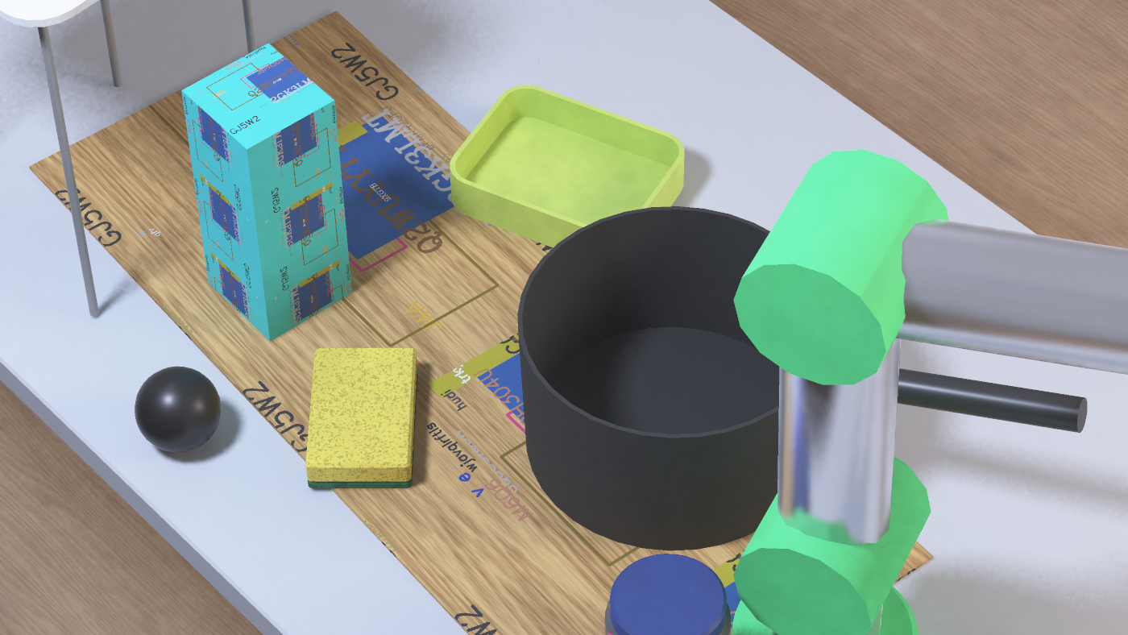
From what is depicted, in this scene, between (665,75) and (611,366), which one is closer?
(611,366)

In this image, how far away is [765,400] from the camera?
6.764ft

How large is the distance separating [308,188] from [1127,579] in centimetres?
58.9

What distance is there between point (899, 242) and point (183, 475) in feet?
1.980

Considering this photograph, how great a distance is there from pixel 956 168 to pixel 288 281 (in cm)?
119.0

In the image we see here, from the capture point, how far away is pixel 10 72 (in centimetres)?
229.8

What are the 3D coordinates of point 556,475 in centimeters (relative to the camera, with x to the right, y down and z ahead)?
(-0.5, 10.2, 198.1)

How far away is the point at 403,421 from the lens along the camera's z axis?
2.026 metres

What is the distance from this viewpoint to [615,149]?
2.227 meters

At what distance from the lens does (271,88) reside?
2.009 meters

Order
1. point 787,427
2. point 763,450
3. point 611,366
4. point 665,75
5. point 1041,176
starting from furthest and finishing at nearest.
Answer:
point 1041,176 > point 665,75 > point 611,366 > point 763,450 > point 787,427

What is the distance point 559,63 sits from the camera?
229.8 cm

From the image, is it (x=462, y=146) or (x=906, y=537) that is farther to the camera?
(x=462, y=146)

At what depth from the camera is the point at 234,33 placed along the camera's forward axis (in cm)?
232.4

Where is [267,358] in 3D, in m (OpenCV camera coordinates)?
(-0.202, 0.028, 2.097)

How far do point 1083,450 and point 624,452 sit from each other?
32.9 centimetres

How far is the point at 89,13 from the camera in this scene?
234.1 cm
